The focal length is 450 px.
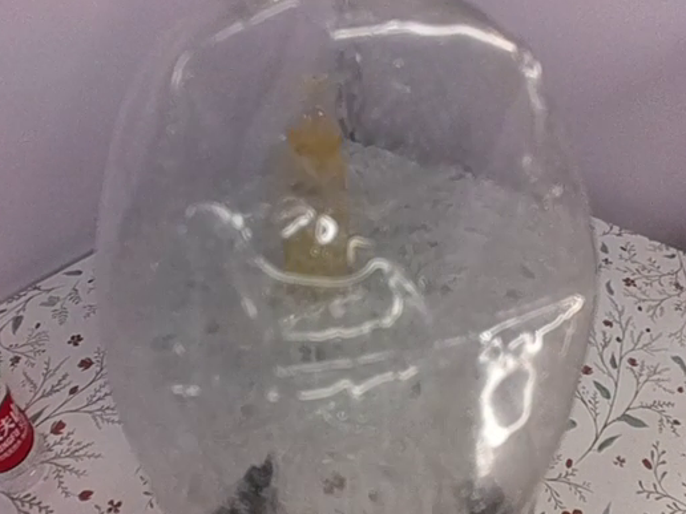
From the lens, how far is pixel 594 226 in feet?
1.907

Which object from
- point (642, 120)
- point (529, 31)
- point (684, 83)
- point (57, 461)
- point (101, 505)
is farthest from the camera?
point (529, 31)

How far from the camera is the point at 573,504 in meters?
0.258

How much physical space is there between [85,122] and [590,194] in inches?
28.97

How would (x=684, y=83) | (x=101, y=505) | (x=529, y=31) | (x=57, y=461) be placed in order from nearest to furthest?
(x=101, y=505) → (x=57, y=461) → (x=684, y=83) → (x=529, y=31)

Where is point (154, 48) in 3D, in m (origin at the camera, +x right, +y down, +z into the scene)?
(-0.248, -0.271, 0.516)

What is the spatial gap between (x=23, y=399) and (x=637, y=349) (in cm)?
58.6

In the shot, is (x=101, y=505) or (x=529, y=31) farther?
(x=529, y=31)

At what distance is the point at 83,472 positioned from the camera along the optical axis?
10.99 inches

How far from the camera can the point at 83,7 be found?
0.420m

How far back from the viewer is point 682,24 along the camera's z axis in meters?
0.444

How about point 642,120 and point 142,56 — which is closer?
point 142,56

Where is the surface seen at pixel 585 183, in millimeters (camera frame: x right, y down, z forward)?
(384, -117, 643)

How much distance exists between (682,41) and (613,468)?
0.561 metres

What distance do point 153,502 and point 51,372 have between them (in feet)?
0.591

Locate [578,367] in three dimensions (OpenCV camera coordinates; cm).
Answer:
(21.3, 10.0, 36.4)

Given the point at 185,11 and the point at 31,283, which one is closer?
the point at 31,283

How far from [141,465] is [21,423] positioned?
9.4 cm

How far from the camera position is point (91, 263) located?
1.655ft

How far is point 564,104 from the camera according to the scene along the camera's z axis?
60.5cm

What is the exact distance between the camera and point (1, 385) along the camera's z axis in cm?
23.3

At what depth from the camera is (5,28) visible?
358mm

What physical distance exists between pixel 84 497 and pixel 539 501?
1.065ft
